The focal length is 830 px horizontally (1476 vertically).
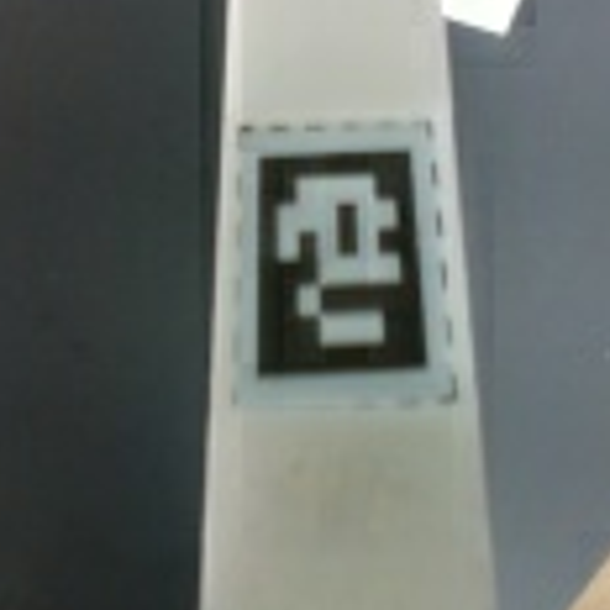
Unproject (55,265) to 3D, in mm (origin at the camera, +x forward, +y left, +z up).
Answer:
(306, 92, 8)

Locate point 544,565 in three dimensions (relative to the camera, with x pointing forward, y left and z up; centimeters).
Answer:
(40.8, -11.7, -7.2)

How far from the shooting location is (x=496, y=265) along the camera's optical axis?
30.5 cm

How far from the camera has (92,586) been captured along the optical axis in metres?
0.420

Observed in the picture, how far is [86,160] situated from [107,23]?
37 millimetres

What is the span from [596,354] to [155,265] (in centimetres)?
17.3

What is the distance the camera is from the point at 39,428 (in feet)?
1.170

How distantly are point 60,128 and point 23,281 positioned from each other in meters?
0.052

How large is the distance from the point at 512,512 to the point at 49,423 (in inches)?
8.23

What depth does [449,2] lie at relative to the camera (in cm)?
21.4

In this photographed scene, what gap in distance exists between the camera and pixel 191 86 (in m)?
0.266

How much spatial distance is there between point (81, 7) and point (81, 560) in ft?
0.665

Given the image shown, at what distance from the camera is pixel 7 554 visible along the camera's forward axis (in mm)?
407

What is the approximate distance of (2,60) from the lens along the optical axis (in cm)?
26.1

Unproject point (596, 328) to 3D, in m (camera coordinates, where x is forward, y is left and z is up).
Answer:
(0.322, -0.112, -0.005)

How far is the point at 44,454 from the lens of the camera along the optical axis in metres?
0.366

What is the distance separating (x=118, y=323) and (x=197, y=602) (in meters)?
0.136

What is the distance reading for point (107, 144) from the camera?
0.910ft
